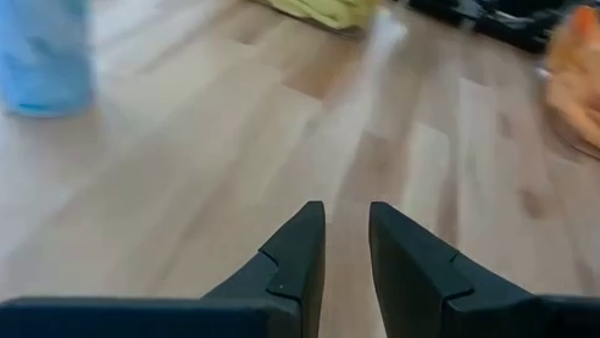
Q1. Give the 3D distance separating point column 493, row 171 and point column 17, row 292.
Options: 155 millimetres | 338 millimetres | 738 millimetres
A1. 338 millimetres

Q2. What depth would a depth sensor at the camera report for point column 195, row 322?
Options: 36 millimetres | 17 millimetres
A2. 36 millimetres

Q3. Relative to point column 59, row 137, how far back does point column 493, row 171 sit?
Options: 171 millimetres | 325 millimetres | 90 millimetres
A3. 90 millimetres

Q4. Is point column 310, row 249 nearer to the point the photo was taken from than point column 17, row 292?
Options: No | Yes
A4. Yes

